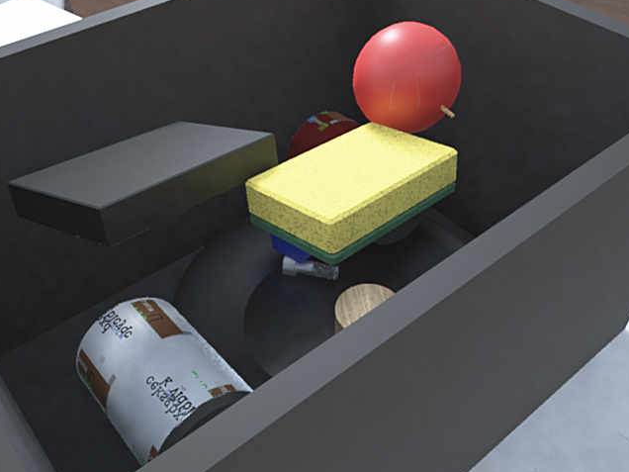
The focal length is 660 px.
Seen from the camera, the can at (154, 375) lies at a depth of 0.370 m.
The depth at the bolt at (309, 268) is 0.528 m.
By my estimate, the sponge at (351, 190) is 0.344 m from the camera.
The distance from the camera to the surface at (334, 105) exceeds that to the box at (141, 180) by 0.263 m.
From the lens, the surface at (152, 116) is about 0.467 m away.
The range from the camera to the surface at (382, 251) is 0.555 m.
By my estimate, the surface at (124, 444) is 0.440 m from the camera.
The distance from the surface at (382, 251) to the surface at (15, 375) is 0.299 m.
